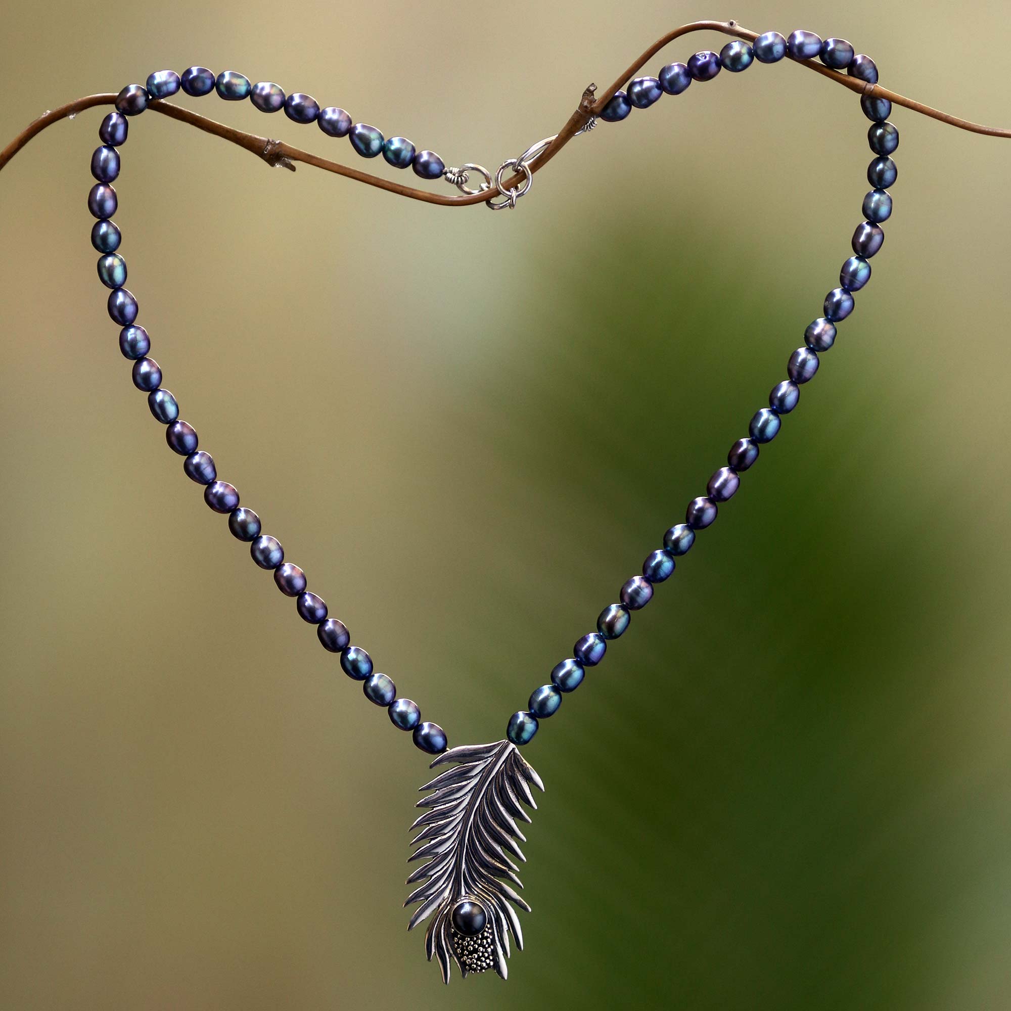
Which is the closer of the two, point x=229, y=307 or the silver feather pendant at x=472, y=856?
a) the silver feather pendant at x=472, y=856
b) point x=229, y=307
a)

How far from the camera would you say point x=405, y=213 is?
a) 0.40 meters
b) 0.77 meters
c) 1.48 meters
a)

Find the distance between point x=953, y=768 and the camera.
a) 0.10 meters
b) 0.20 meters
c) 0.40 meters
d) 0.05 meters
c)

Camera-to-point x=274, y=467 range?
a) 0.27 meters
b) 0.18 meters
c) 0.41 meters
c)

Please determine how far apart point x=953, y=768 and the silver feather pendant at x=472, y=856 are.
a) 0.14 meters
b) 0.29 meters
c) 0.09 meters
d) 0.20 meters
a)

